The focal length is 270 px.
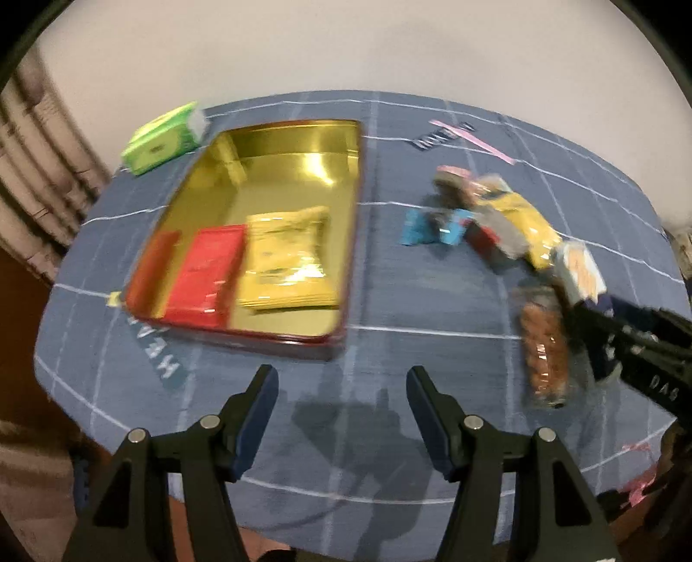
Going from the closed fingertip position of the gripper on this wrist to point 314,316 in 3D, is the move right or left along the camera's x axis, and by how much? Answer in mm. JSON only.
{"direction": "left", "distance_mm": 20}

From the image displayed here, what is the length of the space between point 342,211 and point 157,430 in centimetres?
25.9

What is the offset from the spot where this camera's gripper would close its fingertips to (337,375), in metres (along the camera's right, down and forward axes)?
(-0.002, 0.019, 0.050)

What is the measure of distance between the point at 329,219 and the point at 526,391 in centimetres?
22.7

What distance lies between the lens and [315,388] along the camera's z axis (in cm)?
17.7

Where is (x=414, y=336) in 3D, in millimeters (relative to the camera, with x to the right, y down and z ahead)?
(54, 28, 190)

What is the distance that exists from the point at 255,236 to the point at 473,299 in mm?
191

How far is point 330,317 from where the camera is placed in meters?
0.198

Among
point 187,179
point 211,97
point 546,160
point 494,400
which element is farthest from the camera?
point 211,97

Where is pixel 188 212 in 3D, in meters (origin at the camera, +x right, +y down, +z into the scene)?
(-0.156, -0.088, 0.230)

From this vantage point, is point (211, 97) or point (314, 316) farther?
point (211, 97)

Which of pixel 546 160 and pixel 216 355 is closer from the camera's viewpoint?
pixel 216 355

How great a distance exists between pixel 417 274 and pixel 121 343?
11.39 inches

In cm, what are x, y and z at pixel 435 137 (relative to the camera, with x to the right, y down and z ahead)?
(12.7, -21.7, 29.5)

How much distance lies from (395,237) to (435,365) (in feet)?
0.378

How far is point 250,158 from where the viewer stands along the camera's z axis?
288mm

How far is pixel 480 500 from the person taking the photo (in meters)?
0.042

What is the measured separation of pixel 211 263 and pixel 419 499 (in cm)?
24.6

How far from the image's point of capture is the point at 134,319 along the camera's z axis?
205mm

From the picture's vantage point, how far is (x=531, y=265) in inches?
8.22

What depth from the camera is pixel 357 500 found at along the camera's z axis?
141mm

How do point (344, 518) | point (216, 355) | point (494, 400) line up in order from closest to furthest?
point (344, 518) < point (494, 400) < point (216, 355)

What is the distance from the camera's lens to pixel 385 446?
0.157m

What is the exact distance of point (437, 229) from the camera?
20.3cm

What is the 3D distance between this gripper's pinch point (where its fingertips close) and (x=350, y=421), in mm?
60

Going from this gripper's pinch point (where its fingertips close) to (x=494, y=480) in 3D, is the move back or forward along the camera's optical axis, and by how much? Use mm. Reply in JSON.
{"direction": "back", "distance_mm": 83}
